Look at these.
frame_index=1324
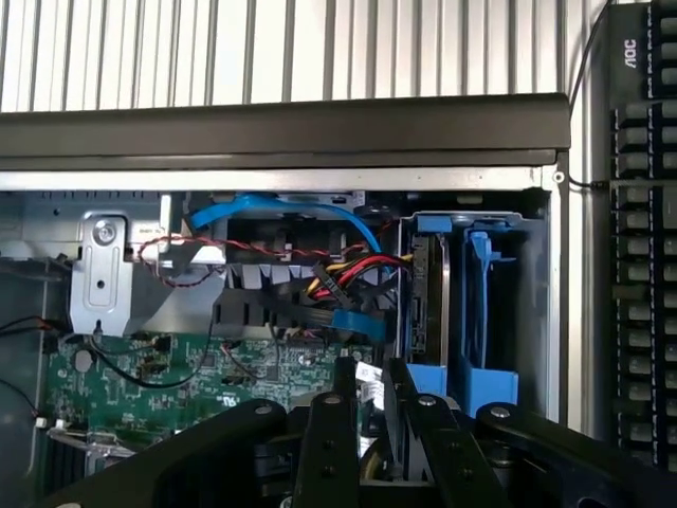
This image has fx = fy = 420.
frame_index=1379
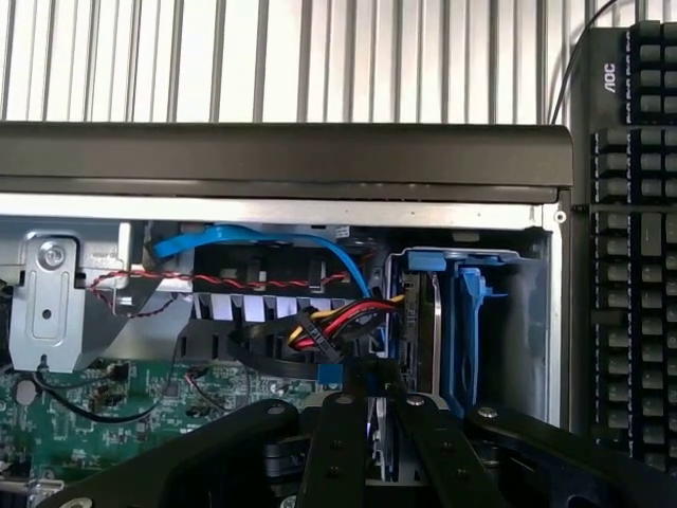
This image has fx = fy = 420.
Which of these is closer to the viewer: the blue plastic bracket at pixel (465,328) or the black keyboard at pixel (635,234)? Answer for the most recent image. The blue plastic bracket is nearer.
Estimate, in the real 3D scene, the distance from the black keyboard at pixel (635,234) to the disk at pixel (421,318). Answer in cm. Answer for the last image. Estimated: 21.7 centimeters.
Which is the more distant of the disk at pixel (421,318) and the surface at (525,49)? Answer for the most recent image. The surface at (525,49) lies farther out.
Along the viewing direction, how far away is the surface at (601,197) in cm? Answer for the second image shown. The camera is 31.3 centimeters from the surface at (601,197).
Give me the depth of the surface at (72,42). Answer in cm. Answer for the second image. It's roughly 38.8 centimeters from the lens.
